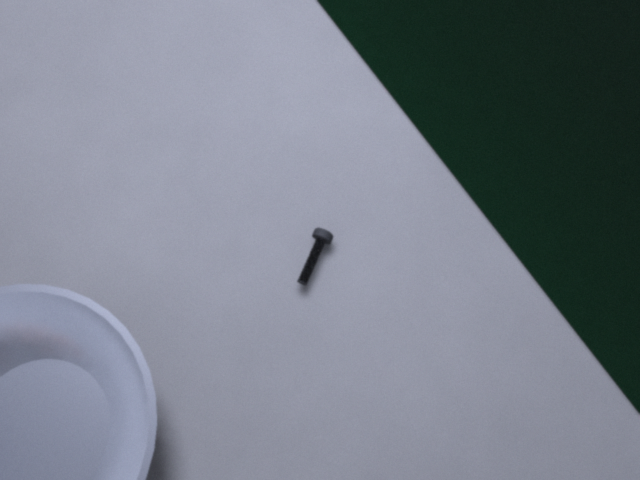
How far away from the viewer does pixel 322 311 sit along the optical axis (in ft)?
0.882

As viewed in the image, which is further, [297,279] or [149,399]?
[297,279]

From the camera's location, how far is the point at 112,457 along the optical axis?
24.3cm

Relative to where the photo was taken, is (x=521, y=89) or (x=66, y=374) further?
(x=521, y=89)

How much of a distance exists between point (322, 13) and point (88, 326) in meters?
0.195

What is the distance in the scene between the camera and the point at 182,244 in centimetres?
27.8

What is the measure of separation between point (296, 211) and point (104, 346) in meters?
0.103

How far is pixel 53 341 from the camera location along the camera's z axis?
0.255 m

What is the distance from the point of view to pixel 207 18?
12.41 inches

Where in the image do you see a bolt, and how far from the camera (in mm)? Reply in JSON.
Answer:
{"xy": [315, 253], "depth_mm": 270}

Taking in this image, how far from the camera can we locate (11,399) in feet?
0.829

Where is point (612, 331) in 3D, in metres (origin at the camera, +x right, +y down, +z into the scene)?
(0.276, 0.086, 0.567)

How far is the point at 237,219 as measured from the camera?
0.282 m

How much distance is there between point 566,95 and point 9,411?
0.407 m

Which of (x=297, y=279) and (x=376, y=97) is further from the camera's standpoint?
(x=376, y=97)

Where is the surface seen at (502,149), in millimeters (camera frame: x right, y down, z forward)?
(171, -85, 562)

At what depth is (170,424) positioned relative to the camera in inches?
9.99

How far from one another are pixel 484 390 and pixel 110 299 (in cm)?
17.0
